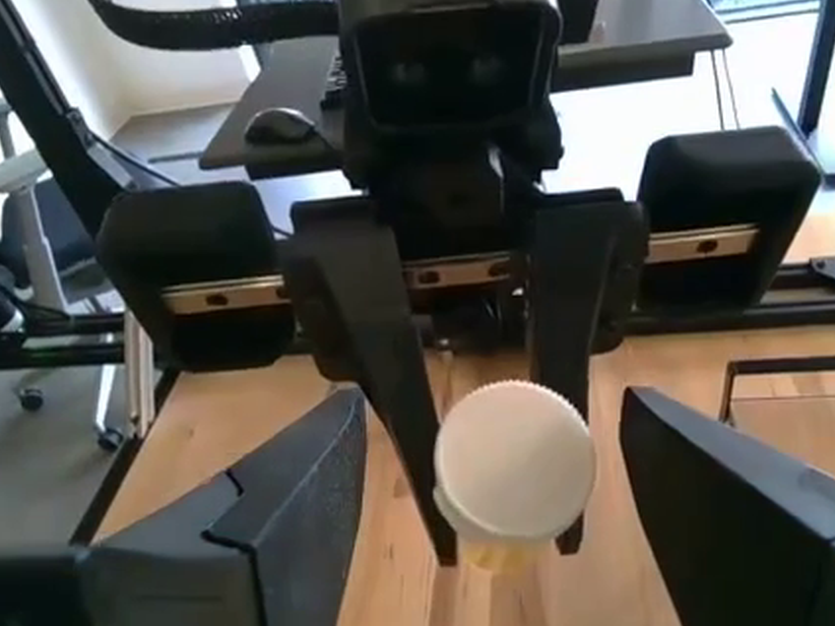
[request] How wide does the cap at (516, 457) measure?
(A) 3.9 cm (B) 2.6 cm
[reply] B
